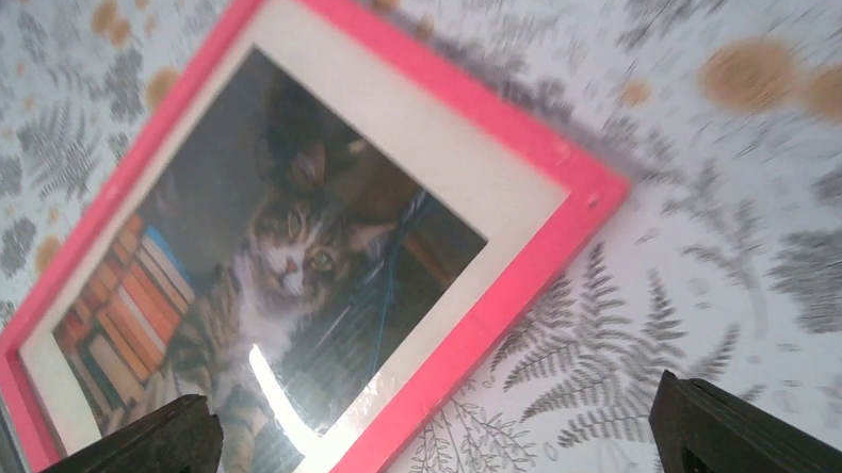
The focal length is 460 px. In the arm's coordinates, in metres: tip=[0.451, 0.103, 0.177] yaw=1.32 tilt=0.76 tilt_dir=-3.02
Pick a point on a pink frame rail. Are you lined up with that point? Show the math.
Pink frame rail: at (596, 188)
Spot straight below the gripper: (541, 391)
Gap right in the picture ~ 0.036 m
Gap up in the picture ~ 0.100 m
Picture right, in the arm's axes = (cos(yaw), sin(yaw)) = (cos(1.32), sin(1.32)) = (0.248, 0.969)
Picture up, in the arm's axes = (-sin(yaw), cos(yaw)) = (-0.969, 0.248)
Move = gap right * picture right + gap up * picture up = 0.036 * (0.248, 0.969) + 0.100 * (-0.969, 0.248) = (-0.088, 0.060) m
Target = tip + move = (0.451, 0.103) + (-0.088, 0.060) = (0.363, 0.163) m
Distance to move = sqrt((-0.088)**2 + 0.060**2) = 0.107 m
Lined up (within 0.02 m)? 0.107 >= 0.02, so no
